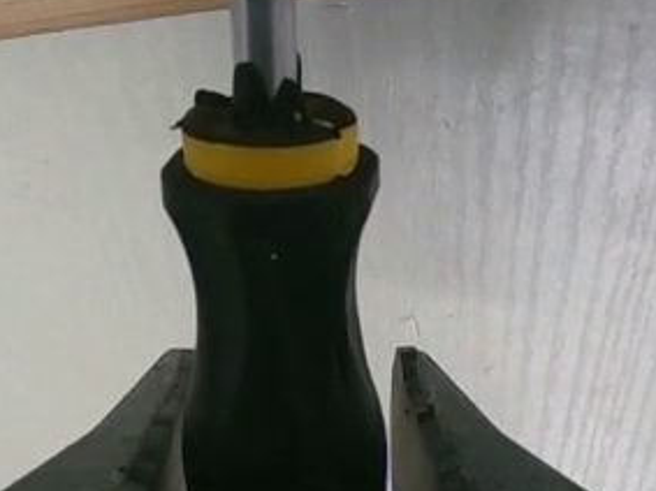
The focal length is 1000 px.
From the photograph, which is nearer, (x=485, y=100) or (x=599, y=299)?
(x=485, y=100)

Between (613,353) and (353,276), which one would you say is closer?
(353,276)

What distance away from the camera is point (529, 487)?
91 mm

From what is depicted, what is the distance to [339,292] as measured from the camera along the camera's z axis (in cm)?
10.8

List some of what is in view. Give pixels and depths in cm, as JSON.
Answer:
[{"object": "screwdriver", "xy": [277, 279], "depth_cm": 10.5}]

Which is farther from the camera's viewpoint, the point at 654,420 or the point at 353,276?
the point at 654,420

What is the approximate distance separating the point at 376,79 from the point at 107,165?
0.204ft

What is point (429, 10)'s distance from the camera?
0.476 ft

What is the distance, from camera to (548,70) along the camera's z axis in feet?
0.48

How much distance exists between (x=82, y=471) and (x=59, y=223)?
126mm

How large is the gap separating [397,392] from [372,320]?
0.267ft

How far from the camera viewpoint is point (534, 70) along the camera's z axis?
149 mm

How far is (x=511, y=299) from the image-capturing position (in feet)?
0.62

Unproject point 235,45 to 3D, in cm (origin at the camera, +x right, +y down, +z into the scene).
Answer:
(-1.0, -2.2, 10.5)

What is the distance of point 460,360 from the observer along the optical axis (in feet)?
0.69

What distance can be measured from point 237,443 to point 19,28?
0.08 metres

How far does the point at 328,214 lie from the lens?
104mm

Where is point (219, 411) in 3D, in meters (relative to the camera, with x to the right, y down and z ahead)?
(-0.013, 0.018, 0.109)
